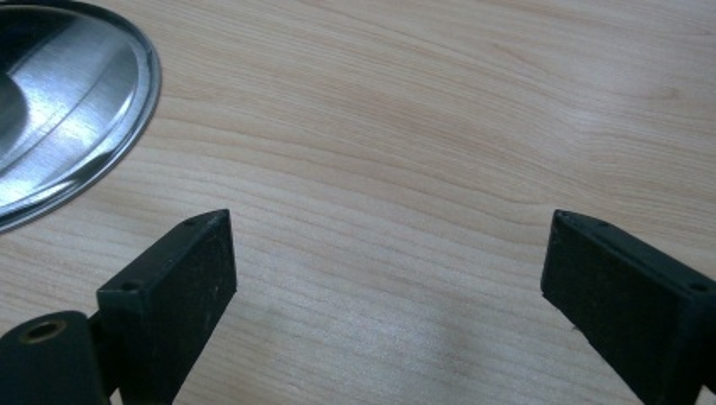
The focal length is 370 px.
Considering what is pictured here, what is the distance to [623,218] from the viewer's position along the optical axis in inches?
5.88

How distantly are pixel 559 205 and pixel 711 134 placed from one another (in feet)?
0.310

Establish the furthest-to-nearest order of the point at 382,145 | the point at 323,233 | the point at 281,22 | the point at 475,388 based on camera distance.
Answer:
1. the point at 281,22
2. the point at 382,145
3. the point at 323,233
4. the point at 475,388

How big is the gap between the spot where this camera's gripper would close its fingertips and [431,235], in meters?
0.036

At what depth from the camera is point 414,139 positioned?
16.5 cm

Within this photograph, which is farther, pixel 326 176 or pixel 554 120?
pixel 554 120

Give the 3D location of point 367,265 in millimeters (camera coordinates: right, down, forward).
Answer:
(4, 23, 135)

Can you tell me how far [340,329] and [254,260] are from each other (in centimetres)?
4.0

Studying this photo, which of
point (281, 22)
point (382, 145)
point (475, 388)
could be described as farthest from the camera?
point (281, 22)

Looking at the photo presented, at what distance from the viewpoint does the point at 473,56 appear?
0.639ft

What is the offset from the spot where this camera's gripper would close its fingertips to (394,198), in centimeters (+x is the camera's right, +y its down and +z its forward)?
(0.6, -0.8, 3.7)

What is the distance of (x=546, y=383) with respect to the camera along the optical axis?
118 millimetres

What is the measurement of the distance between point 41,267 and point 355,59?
15.9 cm

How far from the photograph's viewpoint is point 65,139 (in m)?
0.154

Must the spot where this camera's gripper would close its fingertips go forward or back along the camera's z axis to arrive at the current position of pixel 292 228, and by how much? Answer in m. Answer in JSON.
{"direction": "forward", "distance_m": 0.029}

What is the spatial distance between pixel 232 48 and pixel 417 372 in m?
0.175

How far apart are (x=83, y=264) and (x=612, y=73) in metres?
0.258

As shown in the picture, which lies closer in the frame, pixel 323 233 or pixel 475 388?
pixel 475 388

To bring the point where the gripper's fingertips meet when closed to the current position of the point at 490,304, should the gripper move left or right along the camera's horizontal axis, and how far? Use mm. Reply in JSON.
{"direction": "right", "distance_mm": 38}

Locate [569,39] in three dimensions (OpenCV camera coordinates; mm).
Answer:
(120, -92, 205)

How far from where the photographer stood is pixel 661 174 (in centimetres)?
16.1

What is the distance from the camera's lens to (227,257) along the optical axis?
8.9 cm

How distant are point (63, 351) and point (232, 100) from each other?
0.140m

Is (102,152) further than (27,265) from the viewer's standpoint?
Yes

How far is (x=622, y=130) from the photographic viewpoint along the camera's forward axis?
173 millimetres

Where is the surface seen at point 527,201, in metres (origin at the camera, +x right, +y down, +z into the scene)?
(0.070, 0.000, 0.152)

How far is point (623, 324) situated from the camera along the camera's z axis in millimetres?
71
